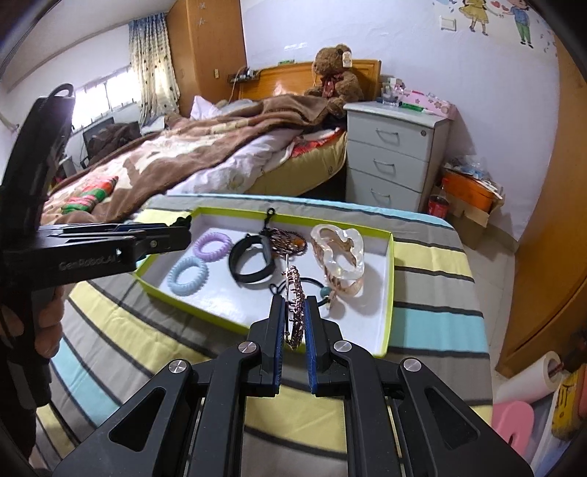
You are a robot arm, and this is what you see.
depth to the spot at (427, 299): 20.9 cm.
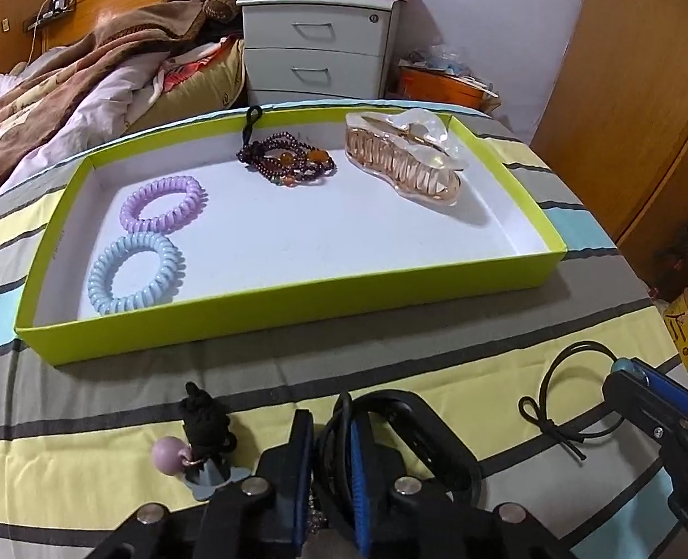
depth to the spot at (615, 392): 11.6 cm.
